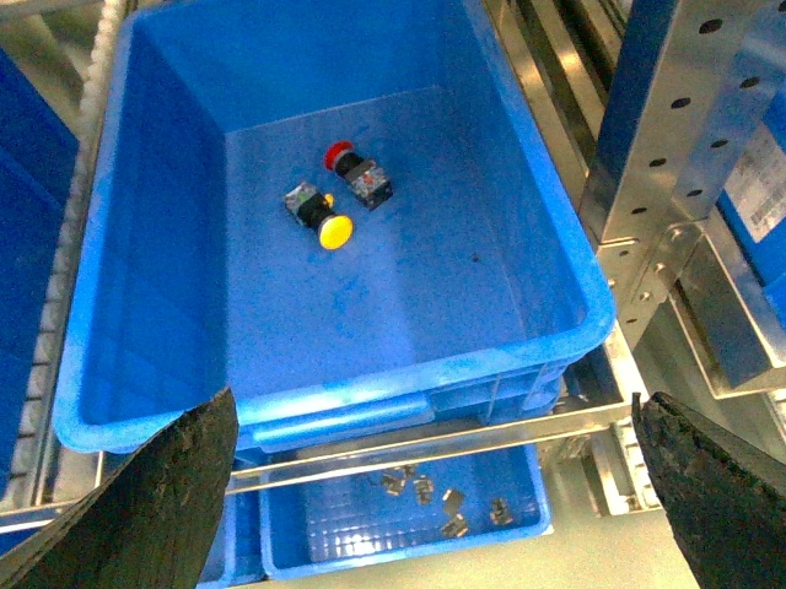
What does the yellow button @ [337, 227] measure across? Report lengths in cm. roughly 3.5 centimeters
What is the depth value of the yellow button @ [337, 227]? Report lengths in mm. 510 millimeters, roughly.
